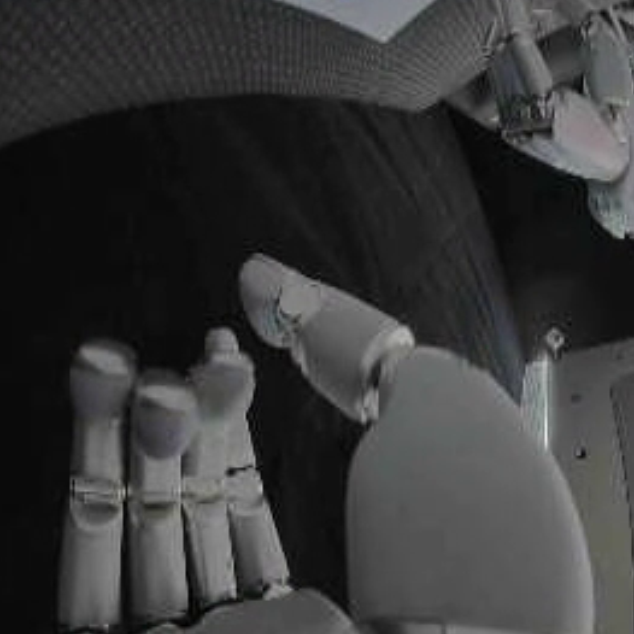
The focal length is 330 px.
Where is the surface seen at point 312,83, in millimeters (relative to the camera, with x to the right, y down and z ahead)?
(-2, -228, 367)

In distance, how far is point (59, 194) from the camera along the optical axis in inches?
6.91

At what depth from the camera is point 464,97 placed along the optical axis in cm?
127.0

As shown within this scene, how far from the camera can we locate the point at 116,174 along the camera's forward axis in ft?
0.718

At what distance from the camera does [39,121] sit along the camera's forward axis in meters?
0.154

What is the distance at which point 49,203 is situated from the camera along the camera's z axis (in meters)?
0.170

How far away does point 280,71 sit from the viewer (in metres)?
0.306

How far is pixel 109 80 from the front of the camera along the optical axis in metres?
0.175

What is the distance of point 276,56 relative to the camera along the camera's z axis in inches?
10.90

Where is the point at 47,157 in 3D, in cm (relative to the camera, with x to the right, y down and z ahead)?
(-18.2, -10.1, 17.3)

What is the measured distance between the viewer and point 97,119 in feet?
0.665

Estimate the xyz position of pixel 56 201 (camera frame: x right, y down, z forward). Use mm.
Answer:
(-170, -72, 174)
